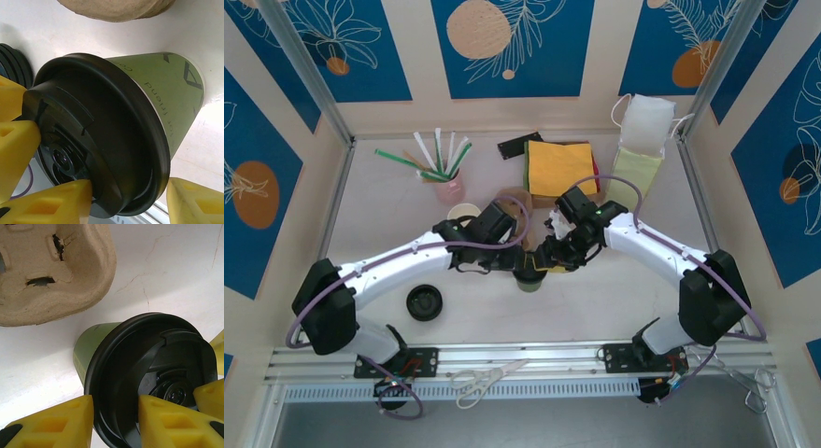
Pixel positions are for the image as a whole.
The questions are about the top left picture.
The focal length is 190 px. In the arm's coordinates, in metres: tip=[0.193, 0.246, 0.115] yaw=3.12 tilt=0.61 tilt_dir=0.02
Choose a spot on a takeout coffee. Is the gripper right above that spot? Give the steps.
Takeout coffee: at (167, 93)
Going straight down, the gripper lands at: (129, 186)
Offset right in the image: about 0.000 m
Offset up in the image: about 0.038 m
Image right, in the arm's axes = (cos(yaw), sin(yaw)) = (cos(3.12), sin(3.12)) = (-1.000, 0.022)
Image up, in the arm's axes = (-sin(yaw), cos(yaw)) = (-0.022, -1.000)
Move = offset right * image right + offset up * image up = 0.000 * (-1.000, 0.022) + 0.038 * (-0.022, -1.000) = (-0.001, -0.038) m
New position = tip + move = (0.193, 0.246) + (-0.001, -0.038) = (0.192, 0.208) m
Length of the move = sqrt((-0.001)^2 + (-0.038)^2) = 0.038 m
Lined up (within 0.02 m)? 0.038 >= 0.02, so no
